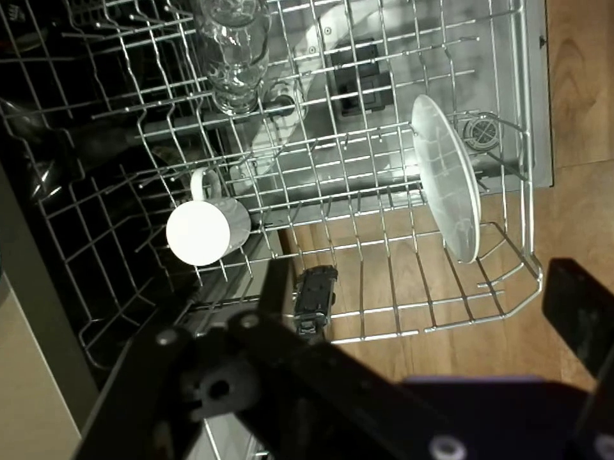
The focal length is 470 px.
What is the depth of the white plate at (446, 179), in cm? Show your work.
Physical size ≈ 19.3 cm
Edge pixels: (426, 95), (470, 263)
Apparent size = √((470 - 426)² + (263 - 95)²) = 174 px
Distance from the camera = focal length · physical size / apparent size = 470 · 19.3 / 174 = 52.1 cm
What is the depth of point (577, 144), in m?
1.183
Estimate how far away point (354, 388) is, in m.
0.086
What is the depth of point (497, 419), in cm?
8.6
